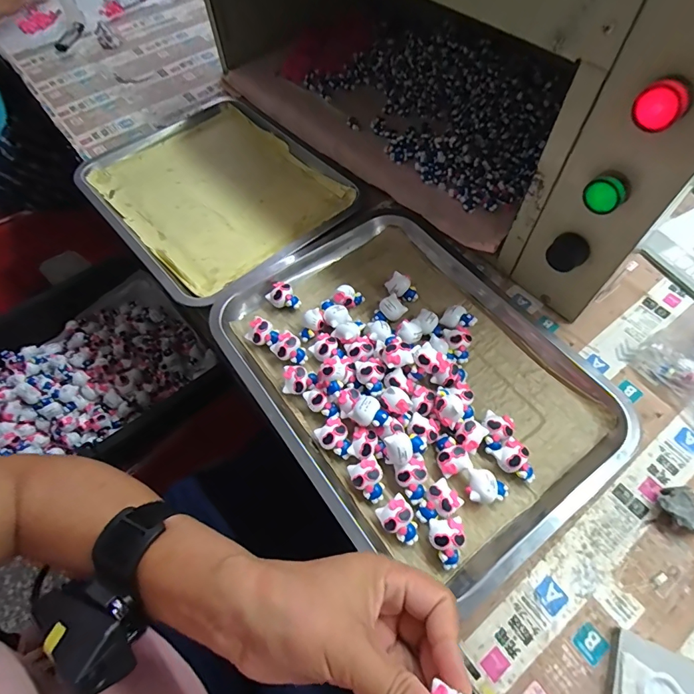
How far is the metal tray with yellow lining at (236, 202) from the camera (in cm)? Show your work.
Opposite edges: (78, 175), (359, 193)
Physical size ≈ 37.8 cm
Apparent size = √((359 - 78)² + (193 - 175)²) = 282 px
Focal length ≈ 420 px
Distance from the camera = focal length · physical size / apparent size = 420 · 37.8 / 282 = 56.3 cm
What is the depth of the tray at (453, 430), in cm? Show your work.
Opposite edges: (256, 276), (528, 559)
Physical size ≈ 36.9 cm
Apparent size = √((528 - 256)² + (559 - 276)²) = 393 px
Distance from the camera = focal length · physical size / apparent size = 420 · 36.9 / 393 = 39.4 cm
